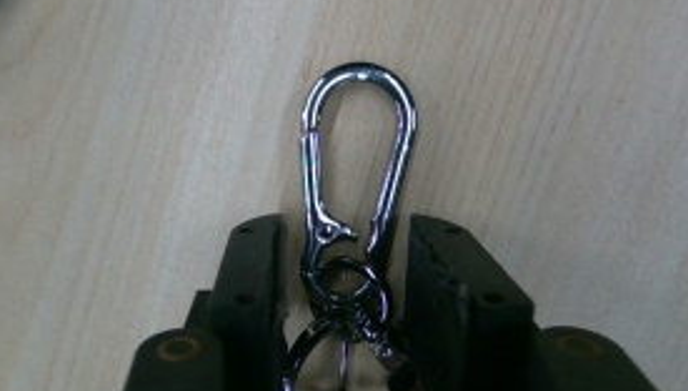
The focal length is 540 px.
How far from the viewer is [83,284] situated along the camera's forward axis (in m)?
0.12

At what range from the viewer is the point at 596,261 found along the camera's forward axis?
0.360 feet

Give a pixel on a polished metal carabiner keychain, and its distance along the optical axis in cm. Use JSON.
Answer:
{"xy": [356, 159], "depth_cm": 10.9}

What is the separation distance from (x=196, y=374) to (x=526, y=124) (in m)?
0.08

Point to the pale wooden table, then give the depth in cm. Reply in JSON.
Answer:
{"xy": [649, 106], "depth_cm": 10.6}

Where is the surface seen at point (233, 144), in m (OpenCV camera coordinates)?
(-0.023, -0.010, 0.110)

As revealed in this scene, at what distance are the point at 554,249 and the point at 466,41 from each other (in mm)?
44

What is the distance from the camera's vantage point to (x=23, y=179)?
11.3 cm

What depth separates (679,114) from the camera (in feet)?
0.35

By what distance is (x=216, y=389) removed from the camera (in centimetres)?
6.0

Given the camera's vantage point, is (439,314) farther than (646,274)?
No

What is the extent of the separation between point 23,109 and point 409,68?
0.264ft

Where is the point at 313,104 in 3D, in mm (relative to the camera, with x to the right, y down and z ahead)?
(-6, -17, 104)

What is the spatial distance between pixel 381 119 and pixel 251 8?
3.3cm

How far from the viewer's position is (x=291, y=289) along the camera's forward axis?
0.315 feet

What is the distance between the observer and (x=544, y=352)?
0.07m

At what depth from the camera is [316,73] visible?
108 mm

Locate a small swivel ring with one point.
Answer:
[346, 281]

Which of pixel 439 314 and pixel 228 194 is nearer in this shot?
pixel 439 314
